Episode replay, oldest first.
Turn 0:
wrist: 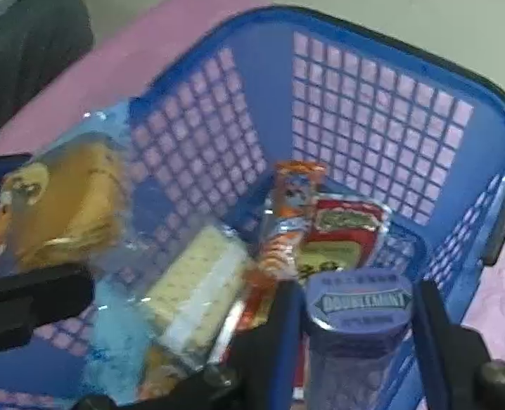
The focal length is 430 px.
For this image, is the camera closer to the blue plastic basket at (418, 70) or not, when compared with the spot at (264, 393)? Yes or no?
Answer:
No.
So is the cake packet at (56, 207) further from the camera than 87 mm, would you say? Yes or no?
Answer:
Yes.
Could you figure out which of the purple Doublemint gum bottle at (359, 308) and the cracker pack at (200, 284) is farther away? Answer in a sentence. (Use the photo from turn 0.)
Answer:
Of the purple Doublemint gum bottle at (359, 308) and the cracker pack at (200, 284), the more remote from the camera is the cracker pack.
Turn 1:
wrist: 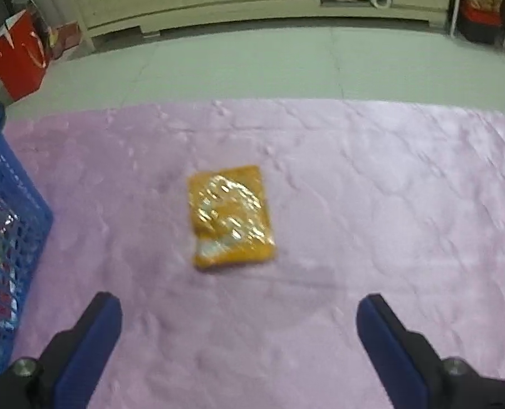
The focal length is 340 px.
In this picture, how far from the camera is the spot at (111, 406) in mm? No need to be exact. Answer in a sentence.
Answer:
Relative to the camera, the spot at (111, 406) sits at a depth of 187 mm.
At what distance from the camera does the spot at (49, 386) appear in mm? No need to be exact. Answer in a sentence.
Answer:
The z-distance from the camera to the spot at (49, 386) is 60 mm.
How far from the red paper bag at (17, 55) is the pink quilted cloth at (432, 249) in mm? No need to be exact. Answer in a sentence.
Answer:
distance from the pink quilted cloth at (432, 249) to the red paper bag at (17, 55) is roughly 1685 mm
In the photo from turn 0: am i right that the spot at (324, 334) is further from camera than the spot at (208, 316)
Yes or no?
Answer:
No.
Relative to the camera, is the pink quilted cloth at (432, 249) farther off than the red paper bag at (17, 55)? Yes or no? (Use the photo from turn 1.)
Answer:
No.
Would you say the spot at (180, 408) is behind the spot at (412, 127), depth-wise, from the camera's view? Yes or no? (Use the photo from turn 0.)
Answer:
No.
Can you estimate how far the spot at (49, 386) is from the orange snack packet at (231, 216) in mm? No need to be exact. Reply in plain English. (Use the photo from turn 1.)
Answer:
Straight-line distance, the orange snack packet at (231, 216) to the spot at (49, 386): 205 mm.
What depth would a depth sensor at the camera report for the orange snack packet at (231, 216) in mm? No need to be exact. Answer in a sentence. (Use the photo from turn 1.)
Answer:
The depth of the orange snack packet at (231, 216) is 260 mm.
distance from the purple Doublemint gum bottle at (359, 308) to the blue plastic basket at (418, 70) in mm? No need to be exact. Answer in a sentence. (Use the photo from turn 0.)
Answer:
The 3D distance between the purple Doublemint gum bottle at (359, 308) and the blue plastic basket at (418, 70) comes to 139 mm.
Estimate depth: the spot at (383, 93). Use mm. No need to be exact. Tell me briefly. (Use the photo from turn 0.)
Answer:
The depth of the spot at (383, 93) is 218 mm.
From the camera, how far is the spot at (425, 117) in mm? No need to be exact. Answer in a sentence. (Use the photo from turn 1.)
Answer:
From the lens, the spot at (425, 117) is about 303 mm away.
